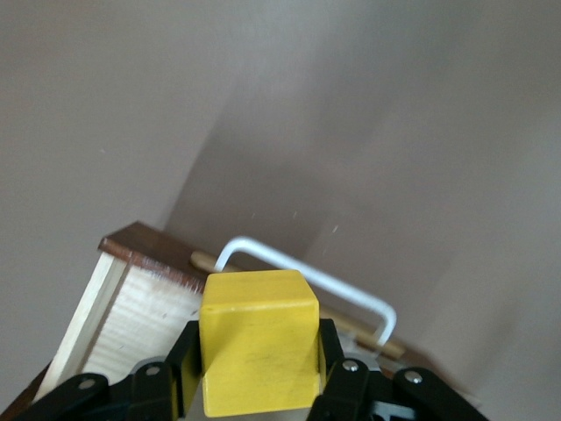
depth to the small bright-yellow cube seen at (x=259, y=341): 5 inches.
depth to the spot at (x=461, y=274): 18 inches.
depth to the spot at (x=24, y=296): 16 inches.
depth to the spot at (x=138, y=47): 15 inches.
